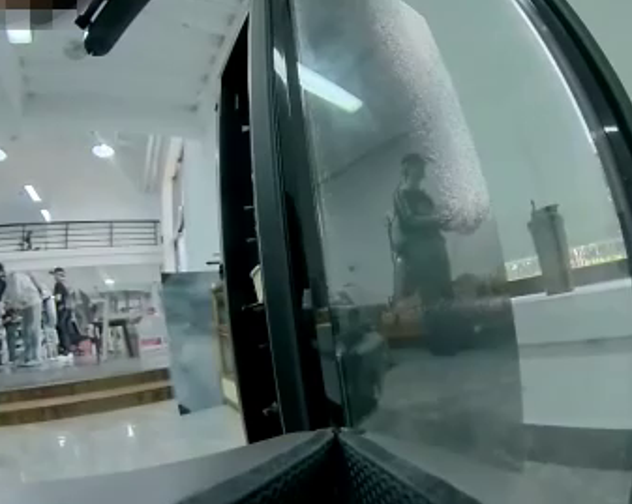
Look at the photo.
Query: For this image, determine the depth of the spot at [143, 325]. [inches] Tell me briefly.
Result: The spot at [143, 325] sits 89.0 inches from the camera.
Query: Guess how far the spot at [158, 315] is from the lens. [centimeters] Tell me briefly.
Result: The spot at [158, 315] lies at roughly 233.9 centimeters from the camera.
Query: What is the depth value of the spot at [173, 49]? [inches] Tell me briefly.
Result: Along the camera's viewing axis, the spot at [173, 49] is 91.5 inches out.
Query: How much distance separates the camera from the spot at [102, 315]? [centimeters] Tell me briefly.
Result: The spot at [102, 315] is at a depth of 255.9 centimeters.
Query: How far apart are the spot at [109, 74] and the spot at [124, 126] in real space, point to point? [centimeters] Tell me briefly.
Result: distance from the spot at [109, 74] to the spot at [124, 126] is roughly 57.8 centimeters
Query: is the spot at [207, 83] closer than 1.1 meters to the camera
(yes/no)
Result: No
